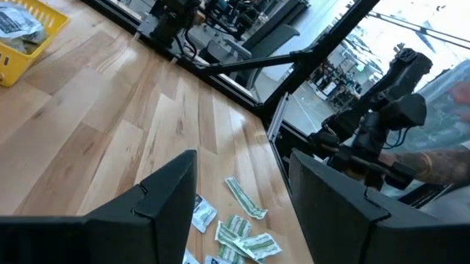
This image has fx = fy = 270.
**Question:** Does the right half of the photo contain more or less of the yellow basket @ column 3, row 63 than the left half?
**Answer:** less

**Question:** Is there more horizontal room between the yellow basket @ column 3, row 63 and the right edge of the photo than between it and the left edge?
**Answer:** yes

